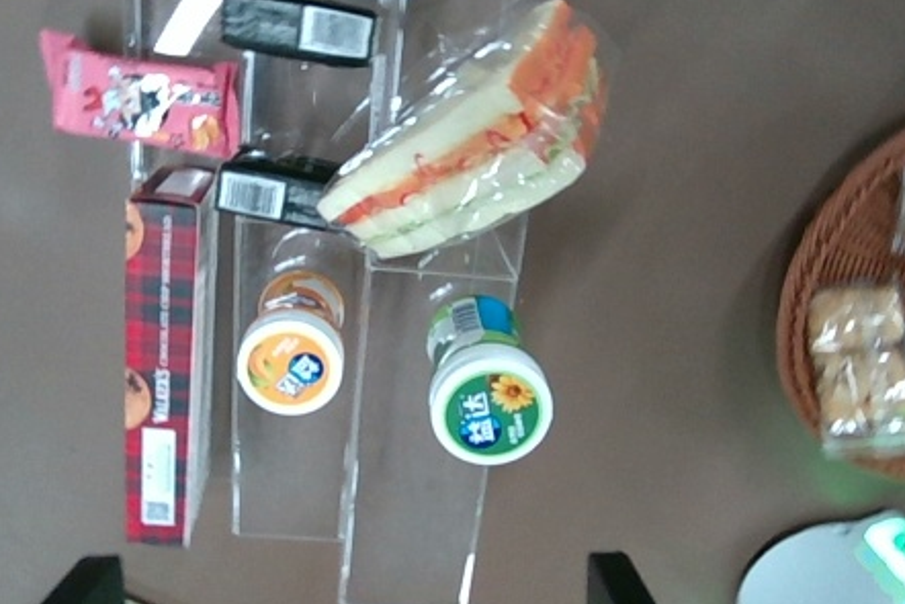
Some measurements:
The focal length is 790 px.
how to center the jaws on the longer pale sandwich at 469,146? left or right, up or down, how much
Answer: right 3.1cm and up 8.8cm
